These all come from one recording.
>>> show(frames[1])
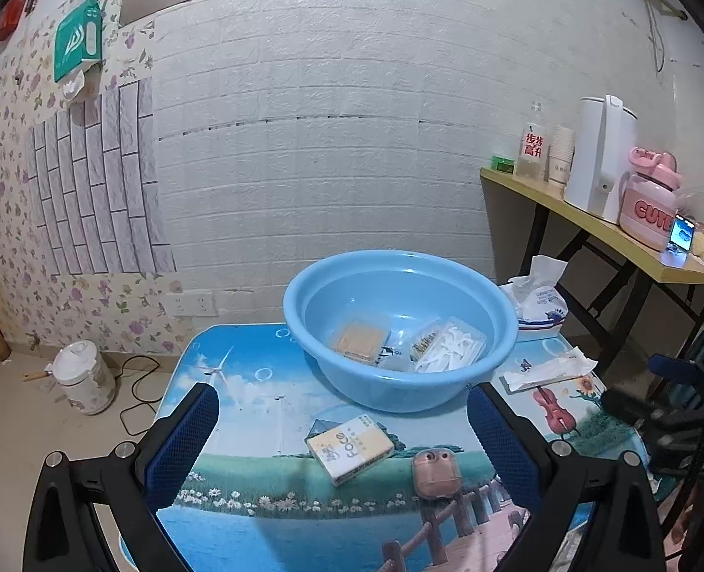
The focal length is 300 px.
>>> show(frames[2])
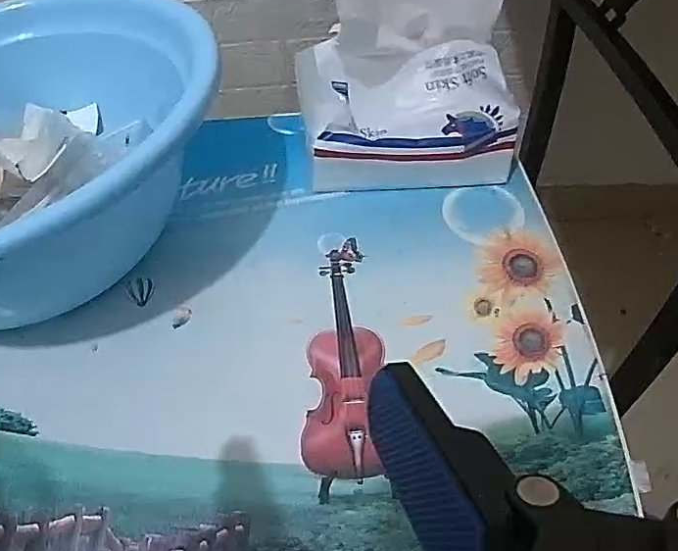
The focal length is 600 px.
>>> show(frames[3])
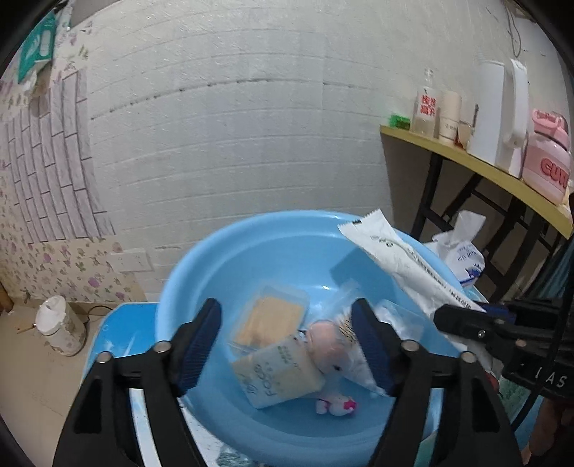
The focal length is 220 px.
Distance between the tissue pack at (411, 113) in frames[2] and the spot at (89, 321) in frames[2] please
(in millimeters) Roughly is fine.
205 millimeters
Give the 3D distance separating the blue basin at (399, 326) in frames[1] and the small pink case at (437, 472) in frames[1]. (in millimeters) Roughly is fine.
231 millimeters
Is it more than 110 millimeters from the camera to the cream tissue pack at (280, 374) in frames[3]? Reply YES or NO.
YES
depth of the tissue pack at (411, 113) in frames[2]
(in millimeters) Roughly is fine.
326 millimeters
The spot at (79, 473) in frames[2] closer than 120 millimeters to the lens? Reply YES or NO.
NO
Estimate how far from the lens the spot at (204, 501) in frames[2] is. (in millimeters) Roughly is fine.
226 millimeters
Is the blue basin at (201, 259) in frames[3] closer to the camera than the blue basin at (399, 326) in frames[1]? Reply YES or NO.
YES
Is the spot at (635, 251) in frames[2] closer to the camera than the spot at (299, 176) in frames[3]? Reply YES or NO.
NO
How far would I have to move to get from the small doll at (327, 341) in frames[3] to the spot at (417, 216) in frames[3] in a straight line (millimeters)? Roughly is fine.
663 millimeters
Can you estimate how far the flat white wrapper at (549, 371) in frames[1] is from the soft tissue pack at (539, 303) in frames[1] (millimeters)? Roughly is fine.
125 millimeters
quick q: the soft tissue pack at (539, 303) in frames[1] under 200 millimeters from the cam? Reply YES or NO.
NO
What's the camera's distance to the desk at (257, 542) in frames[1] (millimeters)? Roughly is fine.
159 millimeters
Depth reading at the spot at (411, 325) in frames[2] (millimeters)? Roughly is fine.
288 millimeters
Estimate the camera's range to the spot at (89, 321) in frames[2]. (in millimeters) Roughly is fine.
280 millimeters
